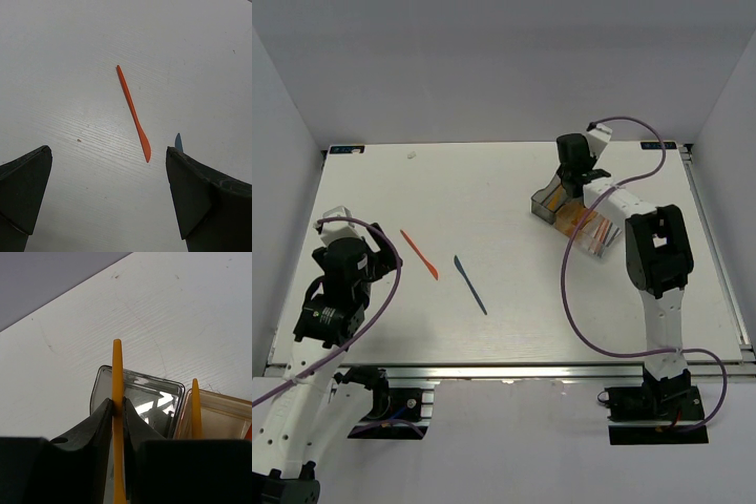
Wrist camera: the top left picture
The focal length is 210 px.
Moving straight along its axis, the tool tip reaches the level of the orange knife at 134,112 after 0.181 m.
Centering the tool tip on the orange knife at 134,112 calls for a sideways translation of 0.039 m to the right.
